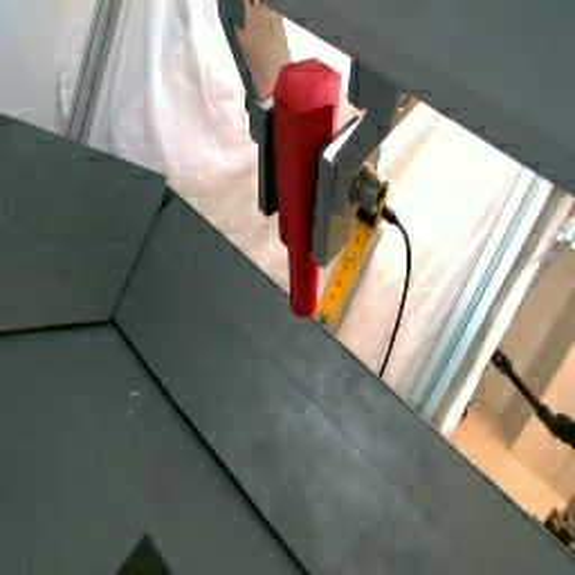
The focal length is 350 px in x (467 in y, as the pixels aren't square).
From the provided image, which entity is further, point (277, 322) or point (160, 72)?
point (160, 72)

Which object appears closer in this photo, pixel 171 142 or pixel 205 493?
pixel 205 493

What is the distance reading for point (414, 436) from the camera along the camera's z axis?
1.455 ft

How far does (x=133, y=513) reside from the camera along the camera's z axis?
0.34 metres

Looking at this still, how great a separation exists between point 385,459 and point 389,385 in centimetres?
11.5

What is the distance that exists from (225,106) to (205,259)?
22.3 cm

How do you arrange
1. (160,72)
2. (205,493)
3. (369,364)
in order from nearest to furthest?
1. (205,493)
2. (369,364)
3. (160,72)

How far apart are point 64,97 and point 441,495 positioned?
89.5 centimetres

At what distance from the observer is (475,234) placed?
19.59 inches

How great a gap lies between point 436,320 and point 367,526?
24.3cm

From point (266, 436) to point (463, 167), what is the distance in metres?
0.40

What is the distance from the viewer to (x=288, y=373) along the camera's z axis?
0.48 metres

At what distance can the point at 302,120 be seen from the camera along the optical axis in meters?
0.11

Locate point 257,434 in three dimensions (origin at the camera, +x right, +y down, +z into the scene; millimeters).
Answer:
(-30, 138, 449)

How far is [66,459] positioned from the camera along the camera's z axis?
341 millimetres

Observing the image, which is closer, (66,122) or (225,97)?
(225,97)

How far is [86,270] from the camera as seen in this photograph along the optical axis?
1.654ft

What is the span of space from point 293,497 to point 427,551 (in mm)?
155

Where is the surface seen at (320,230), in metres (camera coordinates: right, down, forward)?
(0.014, -0.016, 0.127)

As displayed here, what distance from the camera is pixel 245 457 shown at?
0.44 metres

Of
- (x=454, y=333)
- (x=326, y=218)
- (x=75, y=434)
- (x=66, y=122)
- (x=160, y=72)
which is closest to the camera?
(x=326, y=218)

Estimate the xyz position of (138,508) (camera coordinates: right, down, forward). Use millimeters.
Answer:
(-140, 161, 342)

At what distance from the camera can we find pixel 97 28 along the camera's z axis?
725 millimetres
